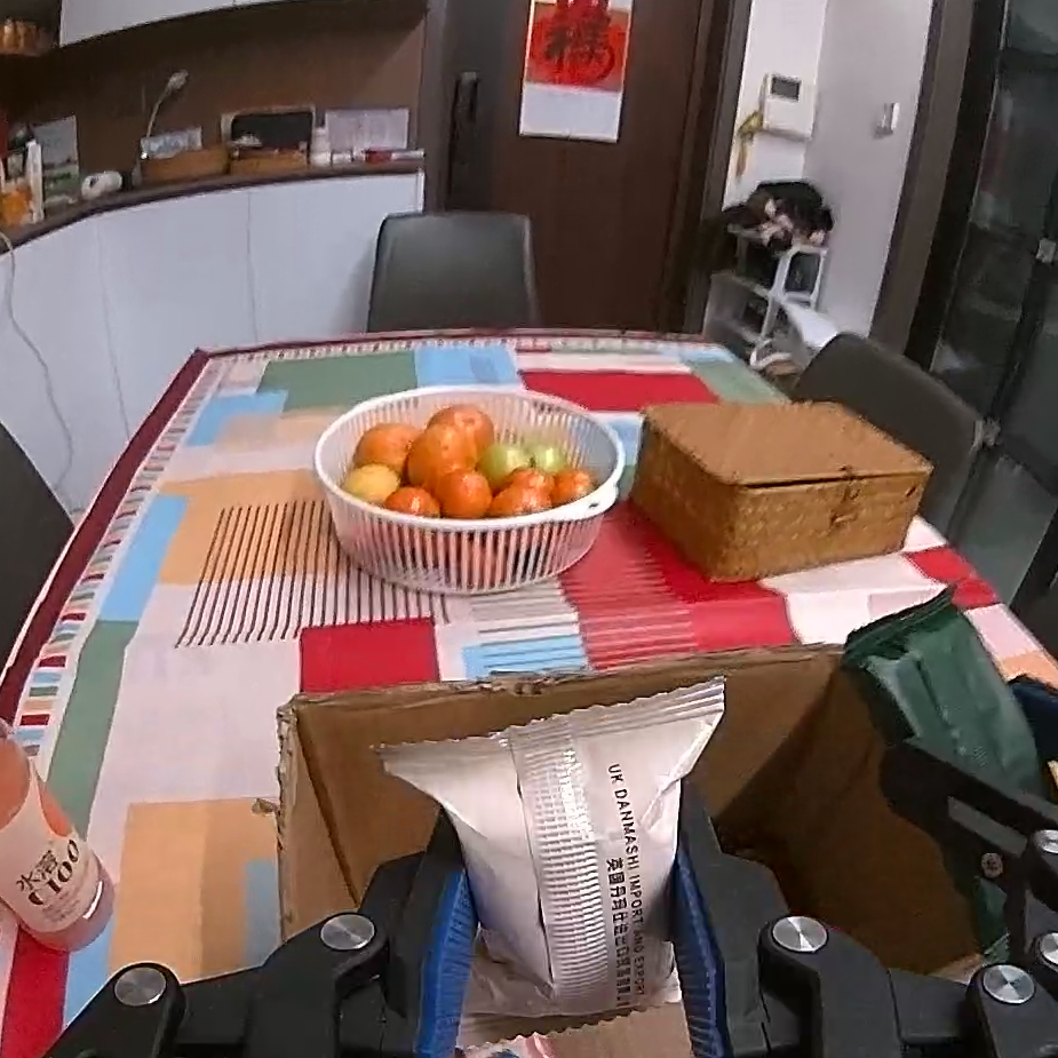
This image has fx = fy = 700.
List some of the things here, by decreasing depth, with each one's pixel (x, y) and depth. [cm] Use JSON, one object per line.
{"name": "dark gray chair", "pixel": [435, 271], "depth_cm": 146.8}
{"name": "dark gray chair", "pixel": [874, 381], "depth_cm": 85.7}
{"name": "orange fruit", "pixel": [470, 419], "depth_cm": 63.6}
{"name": "orange fruit", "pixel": [388, 445], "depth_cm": 59.7}
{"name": "orange fruit", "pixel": [570, 485], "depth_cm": 57.9}
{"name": "green fruit", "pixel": [499, 460], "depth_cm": 57.9}
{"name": "orange fruit", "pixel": [440, 450], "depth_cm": 56.8}
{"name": "brown wicker box", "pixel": [744, 492], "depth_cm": 52.0}
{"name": "orange fruit", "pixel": [517, 498], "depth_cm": 51.8}
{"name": "orange fruit", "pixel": [463, 493], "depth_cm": 50.7}
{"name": "white plastic fruit basket", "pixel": [440, 556], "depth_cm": 49.7}

